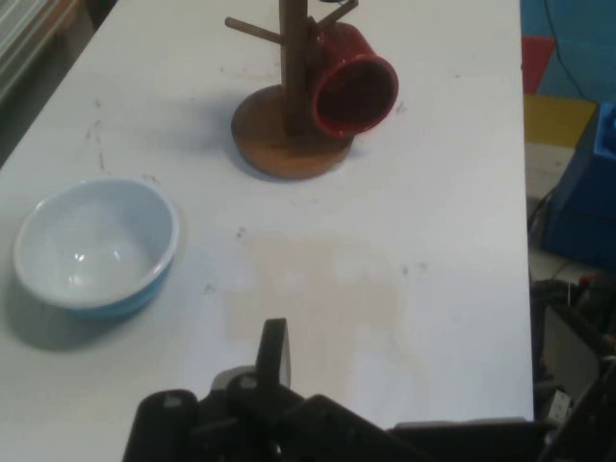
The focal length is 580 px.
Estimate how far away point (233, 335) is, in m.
0.549
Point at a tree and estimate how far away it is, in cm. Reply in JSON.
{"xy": [292, 116], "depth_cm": 66.5}
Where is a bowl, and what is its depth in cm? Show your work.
Location: (96, 245)
Edges: (27, 217), (168, 270)
Apparent size = sqrt((168 - 27)^2 + (270 - 217)^2) = 151 px
Actual size: about 14.2 cm
Distance = focal length * actual size / apparent size = 580 * 14.2 / 151 = 54.5 cm
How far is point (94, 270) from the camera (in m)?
0.571
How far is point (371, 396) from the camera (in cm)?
52.0
